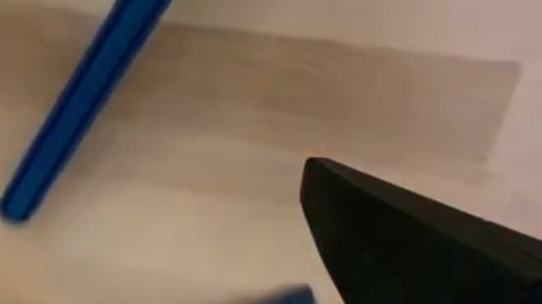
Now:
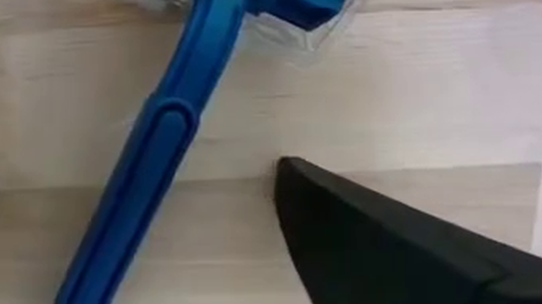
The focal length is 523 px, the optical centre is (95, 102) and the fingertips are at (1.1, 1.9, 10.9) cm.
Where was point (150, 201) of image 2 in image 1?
[149, 23]
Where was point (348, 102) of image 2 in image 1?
out of view
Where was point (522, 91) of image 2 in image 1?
out of view
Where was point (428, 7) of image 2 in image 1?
out of view
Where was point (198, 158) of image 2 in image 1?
[205, 5]
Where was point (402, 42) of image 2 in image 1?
out of view
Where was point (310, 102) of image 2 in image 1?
out of view
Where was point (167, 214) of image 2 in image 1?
[169, 52]
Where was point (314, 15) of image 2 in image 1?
out of view
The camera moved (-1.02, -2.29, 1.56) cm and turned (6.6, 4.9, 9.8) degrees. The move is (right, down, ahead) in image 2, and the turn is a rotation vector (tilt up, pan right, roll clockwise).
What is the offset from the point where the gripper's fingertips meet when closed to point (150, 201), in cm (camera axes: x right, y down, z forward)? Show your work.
Match in image 1: (149, 23)
Lens distortion: small
With the camera's turn undone = (149, 23) rotated by (-6.6, -4.9, -9.8) degrees = (95, 80)
Disparity in y = 80 − 201 = -121 px
Pixels from centre = 80 − 102 = -22 px
Depth = (focal length × move down − pixels from centre × move ahead) / disparity = (523 × (-2.29) − (-22) × 1.56) / (-121) = (-1197.67 − (-34.32)) / (-121) = -1163.35 / (-121) = 9.6 cm
Right of the camera = (x − centre x) × depth / focal length = (150 − 95) × 9.6 / 523 = 1.0 cm
Down from the camera = (y − centre y) × depth / focal length = (201 − 102) × 9.6 / 523 = 1.8 cm
Offset = (right, down, depth) − fingertips = (1.0, 1.8, 9.6) − (1.1, 1.9, 10.9) = (-0.1, -0.1, -1.3) cm
Would closing now pinch that exact spot? yes
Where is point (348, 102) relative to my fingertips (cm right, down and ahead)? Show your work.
Match in image 1: out of view, so can't triangulate
Depth by eye ≈ 10.4 cm
Right of the camera = (x − centre x) × depth / focal length = (348 − 95) × 10.4 / 523 = 5.0 cm
Down from the camera = (y − centre y) × depth / focal length = (102 − 102) × 10.4 / 523 = 0.0 cm
Offset = (right, down, depth) − fingertips = (5.0, 0.0, 10.4) − (1.1, 1.9, 10.9) = (3.9, -1.9, -0.5) cm
Would closing now pinch that exact spot? no
